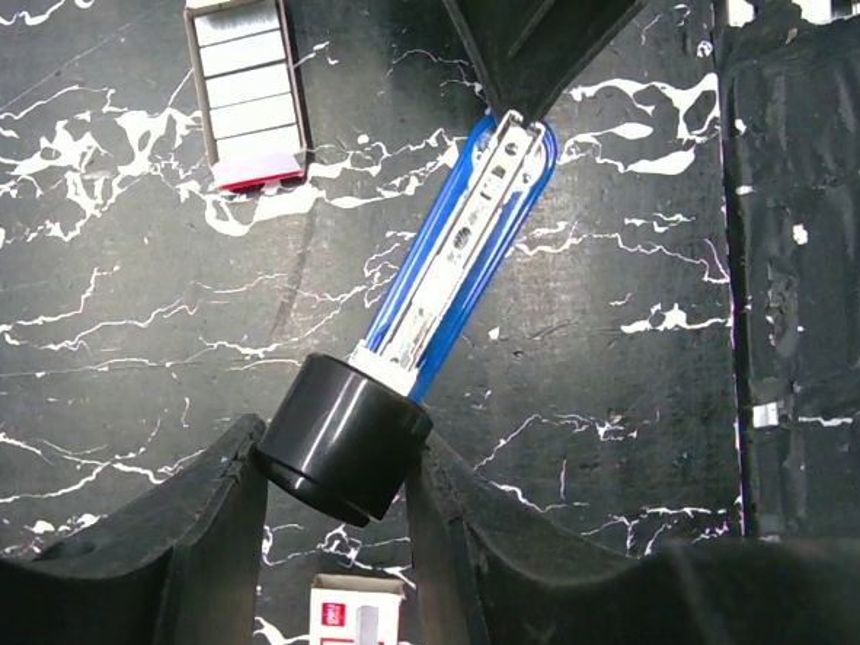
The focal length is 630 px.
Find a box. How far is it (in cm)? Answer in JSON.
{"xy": [355, 603], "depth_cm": 25.8}
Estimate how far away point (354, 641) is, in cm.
25.9
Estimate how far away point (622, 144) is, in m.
0.257
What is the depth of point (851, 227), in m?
0.254
